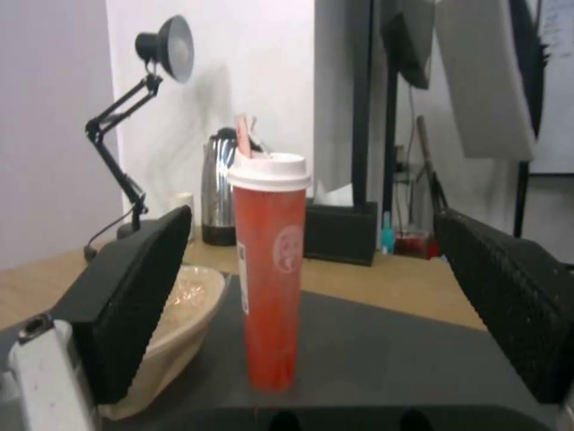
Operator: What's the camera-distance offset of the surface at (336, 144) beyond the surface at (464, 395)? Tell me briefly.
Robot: Close to 22.3 inches.
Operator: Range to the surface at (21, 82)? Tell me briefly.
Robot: Roughly 36.2 inches from the viewpoint.
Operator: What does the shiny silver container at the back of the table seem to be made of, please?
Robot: It seems to be made of polished metal, with some darker parts.
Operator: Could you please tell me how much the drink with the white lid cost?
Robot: Sorry, the photo can't show its price.
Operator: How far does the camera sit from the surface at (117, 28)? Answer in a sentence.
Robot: It's roughly 42.6 inches from the lens.
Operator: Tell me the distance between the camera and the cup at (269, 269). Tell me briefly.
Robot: Roughly 11.6 inches from the viewpoint.
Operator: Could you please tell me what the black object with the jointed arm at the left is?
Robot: It is an adjustable desk lamp.
